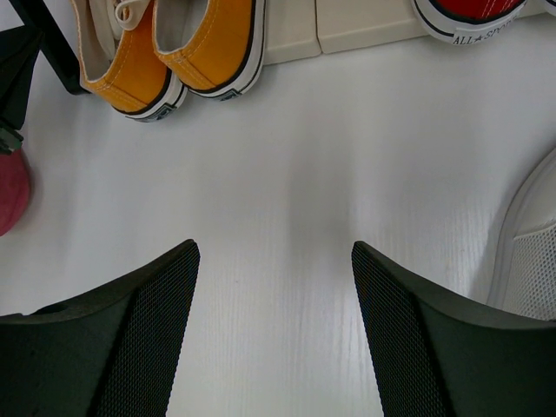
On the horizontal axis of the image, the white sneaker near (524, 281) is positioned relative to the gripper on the right.
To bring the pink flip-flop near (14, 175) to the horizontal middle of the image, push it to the right.
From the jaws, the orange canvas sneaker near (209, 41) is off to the left as seen in the photo.
